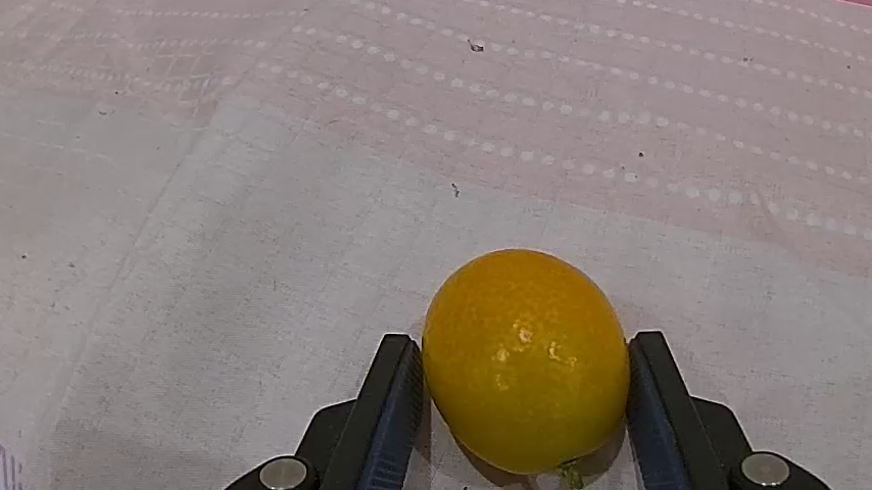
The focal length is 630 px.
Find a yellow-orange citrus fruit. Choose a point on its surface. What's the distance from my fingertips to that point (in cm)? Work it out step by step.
Where the fingertips would meet: at (527, 367), depth ~ 12.9 cm
Yellow-orange citrus fruit: at (525, 387), depth ~ 9.3 cm
Forward = object depth - fingertip depth = 9.3 - 12.9 = -3.6 cm
Right of the fingertips ~ -0.1 cm
Down from the fingertips ~ -0.7 cm
Total distance = sqrt(forward**2 + right**2 + down**2) = sqrt((-3.6)**2 + (-0.1)**2 + (-0.7)**2) = 3.7 cm
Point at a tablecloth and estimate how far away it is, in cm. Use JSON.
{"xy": [528, 114], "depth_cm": 17.2}
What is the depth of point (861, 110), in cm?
17.5
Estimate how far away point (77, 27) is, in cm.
21.8
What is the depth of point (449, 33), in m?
0.194
